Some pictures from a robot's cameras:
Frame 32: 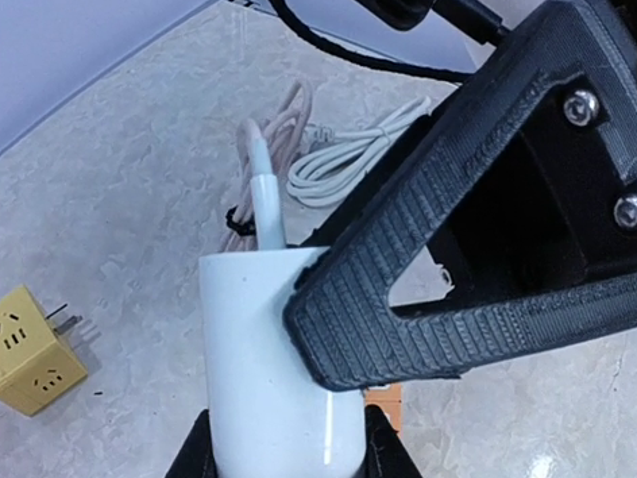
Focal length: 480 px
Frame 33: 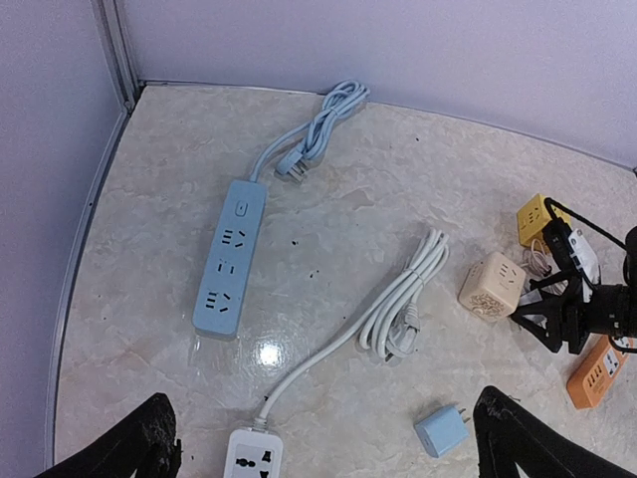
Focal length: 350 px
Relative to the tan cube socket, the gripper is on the left.
